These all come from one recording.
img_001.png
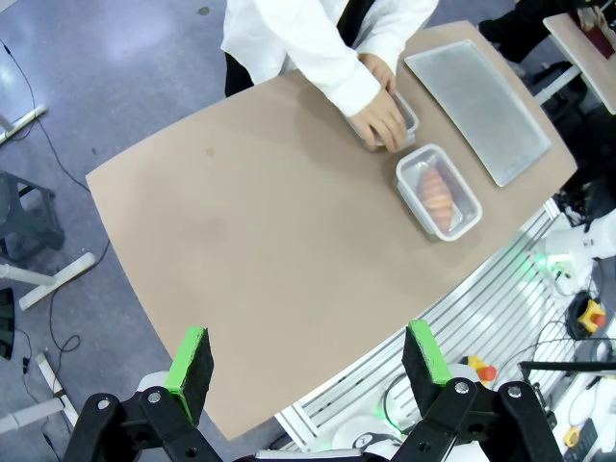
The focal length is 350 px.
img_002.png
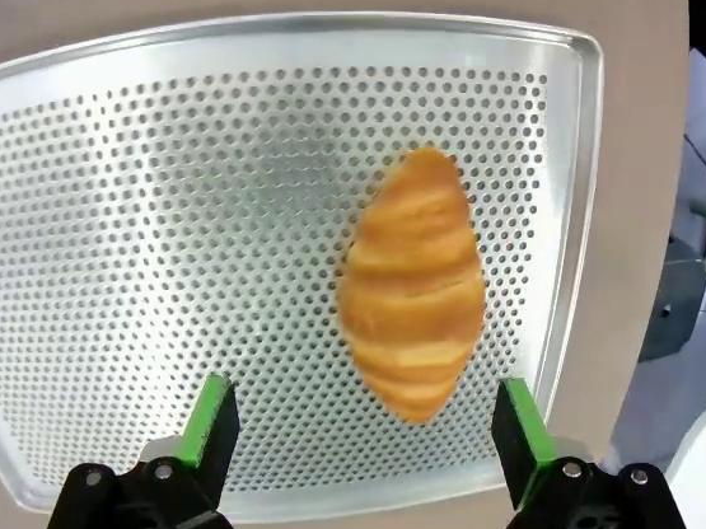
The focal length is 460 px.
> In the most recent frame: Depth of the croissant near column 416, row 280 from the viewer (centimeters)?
19.5
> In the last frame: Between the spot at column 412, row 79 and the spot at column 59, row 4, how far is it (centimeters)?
17.7
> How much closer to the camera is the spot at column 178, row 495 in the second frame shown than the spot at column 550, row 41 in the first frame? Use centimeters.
225.0
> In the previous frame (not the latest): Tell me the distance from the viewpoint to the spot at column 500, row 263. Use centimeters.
87.7
